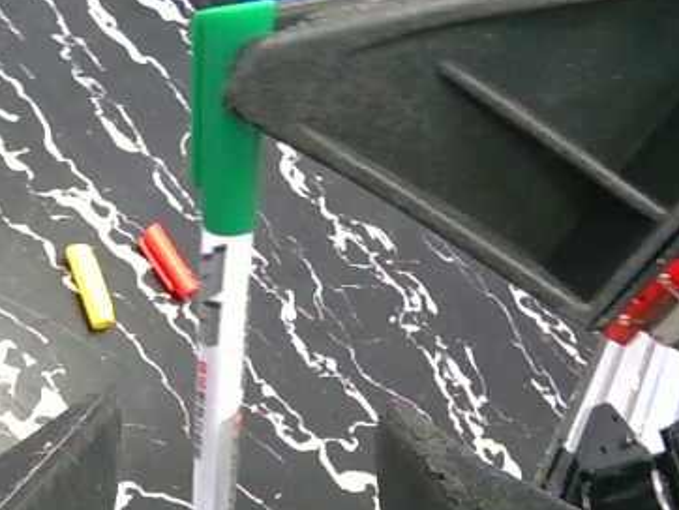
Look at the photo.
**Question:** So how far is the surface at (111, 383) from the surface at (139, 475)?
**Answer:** ~46 millimeters.

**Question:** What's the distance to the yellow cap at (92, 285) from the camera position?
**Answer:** ~344 millimeters.

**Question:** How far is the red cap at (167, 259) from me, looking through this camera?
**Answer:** ~383 millimeters.

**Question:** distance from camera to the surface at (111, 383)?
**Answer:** ~336 millimeters.

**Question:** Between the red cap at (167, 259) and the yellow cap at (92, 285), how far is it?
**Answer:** ~49 millimeters.

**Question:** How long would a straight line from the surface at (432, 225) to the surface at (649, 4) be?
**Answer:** ~51 millimeters.

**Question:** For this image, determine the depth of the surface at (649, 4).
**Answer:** ~134 millimeters.

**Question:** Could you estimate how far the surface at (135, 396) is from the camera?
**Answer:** ~341 millimeters.

